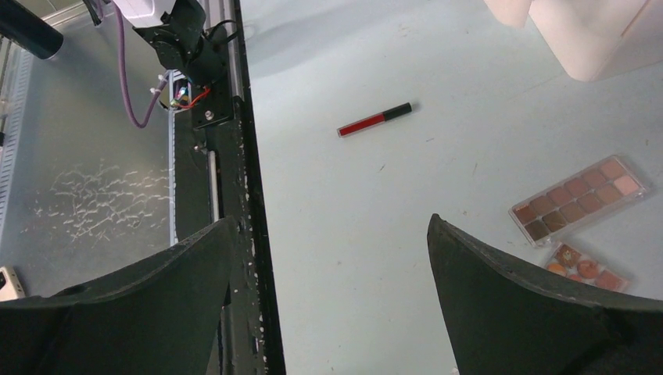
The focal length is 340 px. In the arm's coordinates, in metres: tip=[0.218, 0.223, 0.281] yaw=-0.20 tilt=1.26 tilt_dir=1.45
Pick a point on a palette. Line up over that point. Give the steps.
Palette: pixel (603, 187)
Going straight down, the gripper lands at: (386, 279)
Gap right in the image ≈ 0.243 m
Gap up in the image ≈ 0.092 m
Image right, in the arm's axes = (cos(yaw), sin(yaw)) = (cos(-0.20), sin(-0.20)) = (0.980, -0.199)
Image up, in the arm's axes = (-sin(yaw), cos(yaw)) = (0.199, 0.980)
Move = gap right × image right + gap up × image up = 0.243 × (0.980, -0.199) + 0.092 × (0.199, 0.980) = (0.256, 0.042) m
Target = tip + move = (0.218, 0.223) + (0.256, 0.042) = (0.474, 0.265) m
Distance to move = √(0.256² + 0.042²) = 0.259 m
Already lined up (within 0.02 m)? 0.259 ≥ 0.02, so no
